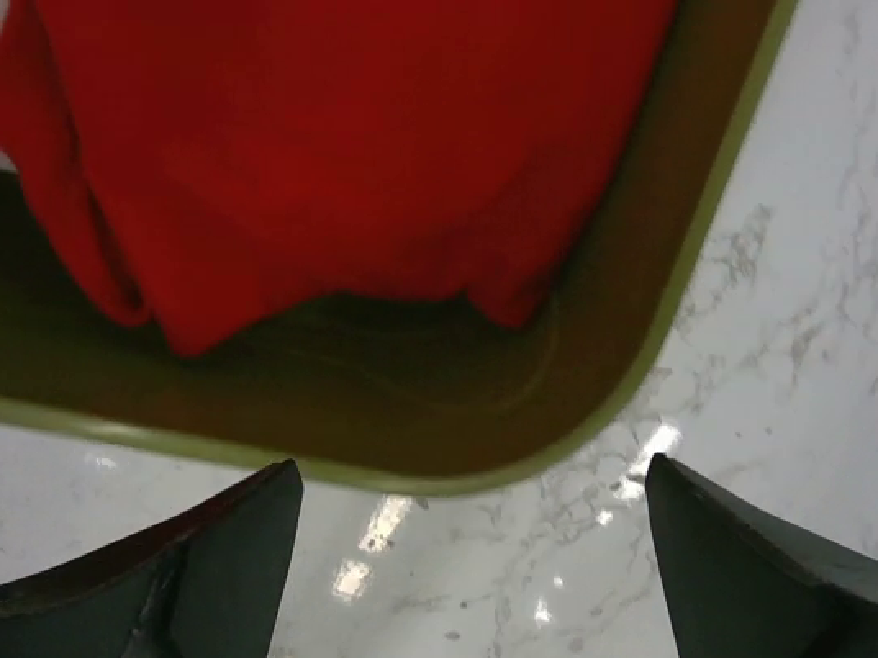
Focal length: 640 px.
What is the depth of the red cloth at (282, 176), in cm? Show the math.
Physical span ≈ 19.6 cm
Opposite edges: (20, 176), (608, 176)
Span in the image = 608 - 20 = 588 px
Depth = focal length * physical span / span in the image = 640 * 19.6 / 588 = 21.3 cm
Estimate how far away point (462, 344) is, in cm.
29.9
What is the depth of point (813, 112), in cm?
37.4
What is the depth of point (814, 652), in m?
0.075
